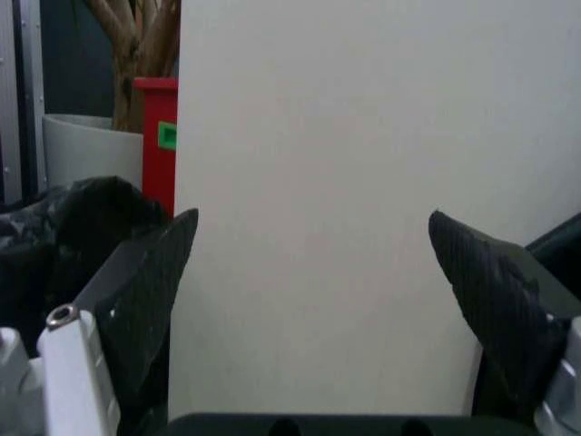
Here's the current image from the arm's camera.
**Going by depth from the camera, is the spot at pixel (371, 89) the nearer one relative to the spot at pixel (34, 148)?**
yep

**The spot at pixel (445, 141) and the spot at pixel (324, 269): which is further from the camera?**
I think the spot at pixel (324, 269).

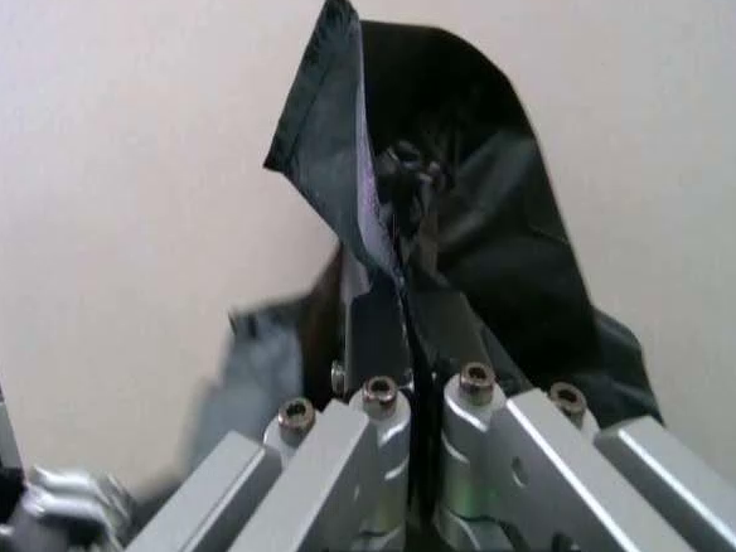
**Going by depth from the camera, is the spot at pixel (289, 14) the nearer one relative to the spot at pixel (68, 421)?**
yep

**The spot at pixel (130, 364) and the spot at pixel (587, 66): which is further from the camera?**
I think the spot at pixel (130, 364).

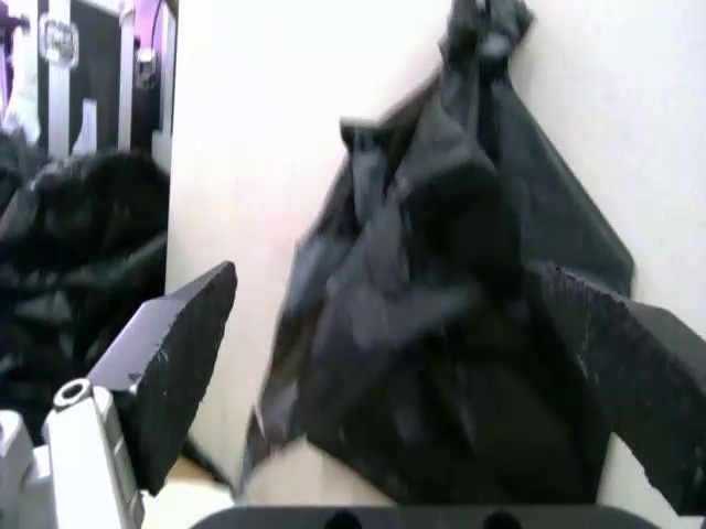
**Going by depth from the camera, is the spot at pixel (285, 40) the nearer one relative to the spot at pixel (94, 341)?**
yep

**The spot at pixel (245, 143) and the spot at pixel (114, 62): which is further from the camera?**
I think the spot at pixel (114, 62).

